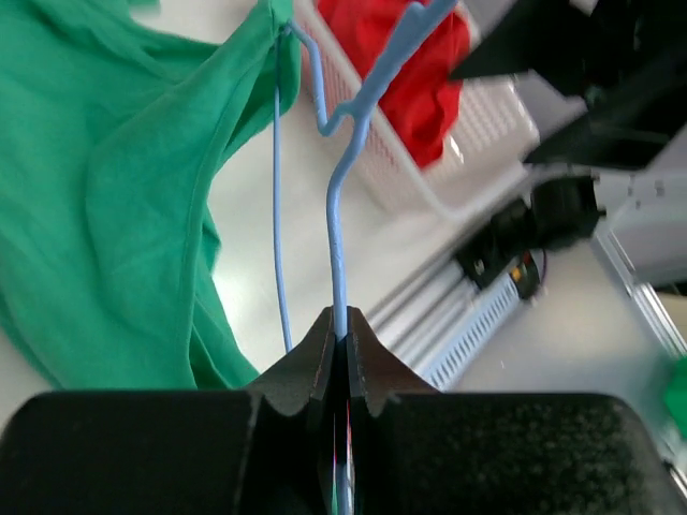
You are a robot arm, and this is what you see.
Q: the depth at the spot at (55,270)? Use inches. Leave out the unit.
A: 12
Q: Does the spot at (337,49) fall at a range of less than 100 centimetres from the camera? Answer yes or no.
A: yes
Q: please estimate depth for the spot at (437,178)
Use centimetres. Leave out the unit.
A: 60
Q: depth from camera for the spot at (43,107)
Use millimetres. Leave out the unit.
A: 356
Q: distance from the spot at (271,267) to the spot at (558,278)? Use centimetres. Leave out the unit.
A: 50
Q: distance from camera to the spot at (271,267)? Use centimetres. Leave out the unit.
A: 43
